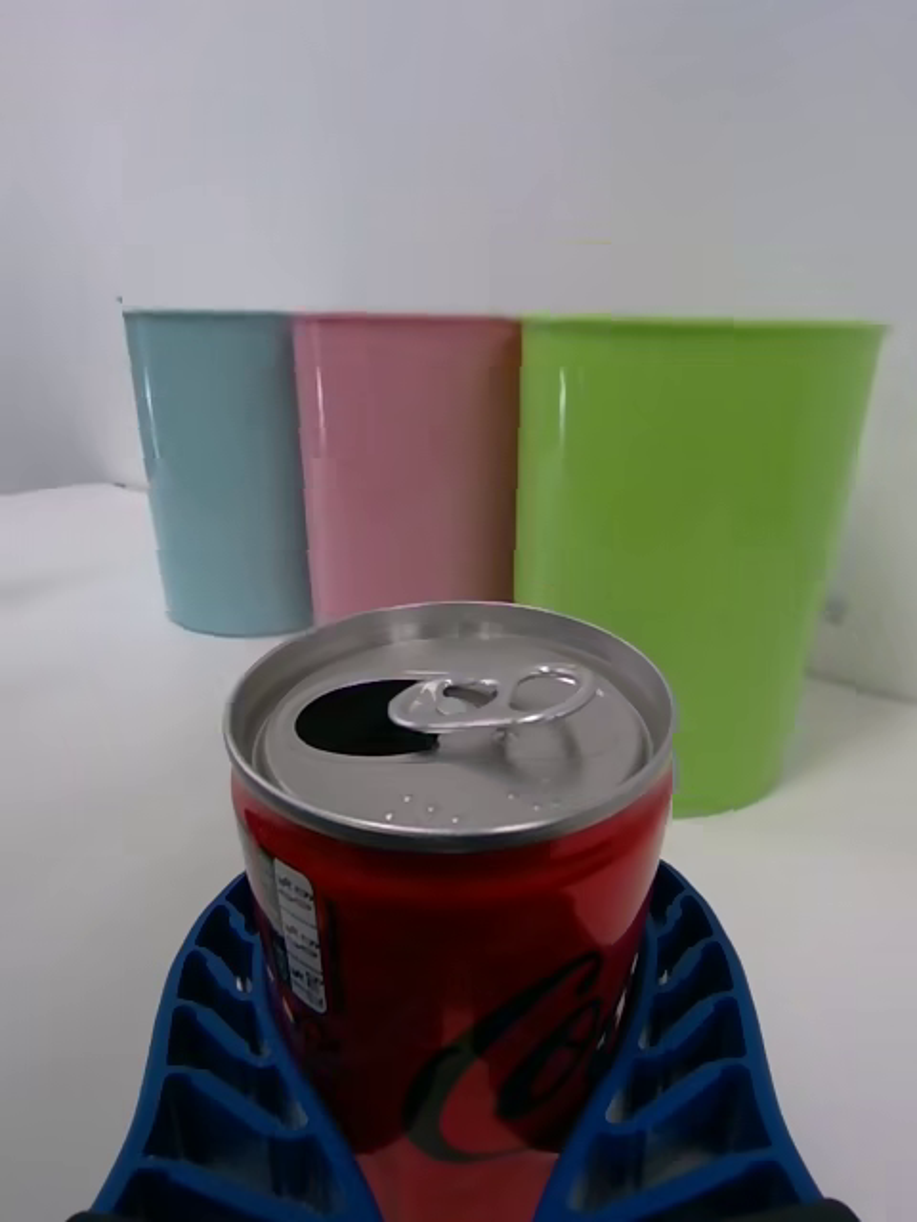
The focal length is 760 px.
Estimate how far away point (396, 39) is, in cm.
56.4
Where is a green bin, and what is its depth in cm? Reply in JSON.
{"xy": [707, 503], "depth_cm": 30.4}
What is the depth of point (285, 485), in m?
0.51
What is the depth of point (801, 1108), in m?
0.22
